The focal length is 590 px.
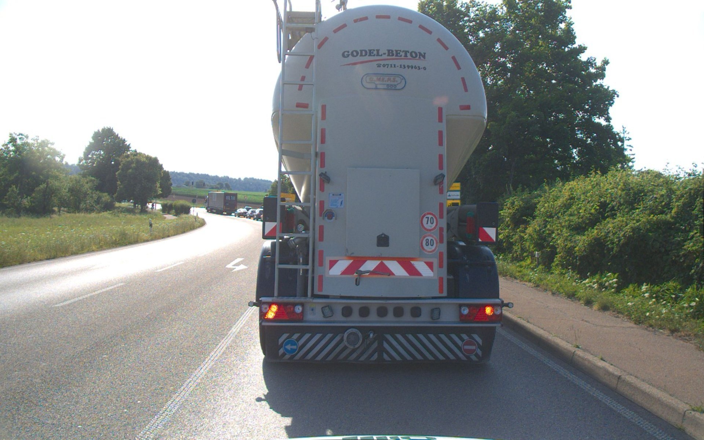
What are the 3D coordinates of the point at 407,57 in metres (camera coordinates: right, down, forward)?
(0.52, -1.59, 6.21)

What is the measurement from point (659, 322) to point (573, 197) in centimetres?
707

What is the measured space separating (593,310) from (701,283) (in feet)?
5.18

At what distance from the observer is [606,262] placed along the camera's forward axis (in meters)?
11.4

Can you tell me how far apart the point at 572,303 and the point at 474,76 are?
556 cm

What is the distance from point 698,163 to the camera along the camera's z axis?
34.7 ft

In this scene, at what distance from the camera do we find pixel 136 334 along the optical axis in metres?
7.56

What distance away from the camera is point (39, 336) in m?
7.25

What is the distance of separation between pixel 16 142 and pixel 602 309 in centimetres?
8011

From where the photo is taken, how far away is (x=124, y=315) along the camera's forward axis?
29.3 feet

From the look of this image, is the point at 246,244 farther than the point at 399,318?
Yes

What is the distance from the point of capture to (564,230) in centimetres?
1332

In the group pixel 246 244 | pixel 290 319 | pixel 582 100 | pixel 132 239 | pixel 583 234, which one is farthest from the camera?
pixel 246 244

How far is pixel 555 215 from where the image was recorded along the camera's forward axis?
49.8ft

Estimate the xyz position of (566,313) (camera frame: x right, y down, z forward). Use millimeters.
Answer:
(3222, 1433, 9153)

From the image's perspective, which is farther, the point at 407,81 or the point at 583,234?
the point at 583,234

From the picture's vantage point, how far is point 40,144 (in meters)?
73.5

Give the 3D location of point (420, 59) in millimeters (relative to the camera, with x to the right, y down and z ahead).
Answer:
(658, -1566, 6199)

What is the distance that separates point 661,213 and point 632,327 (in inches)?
127

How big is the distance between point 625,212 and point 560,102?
578 inches

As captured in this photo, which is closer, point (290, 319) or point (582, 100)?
point (290, 319)

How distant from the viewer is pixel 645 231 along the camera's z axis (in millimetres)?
9948

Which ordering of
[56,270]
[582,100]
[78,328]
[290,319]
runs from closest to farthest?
[290,319], [78,328], [56,270], [582,100]
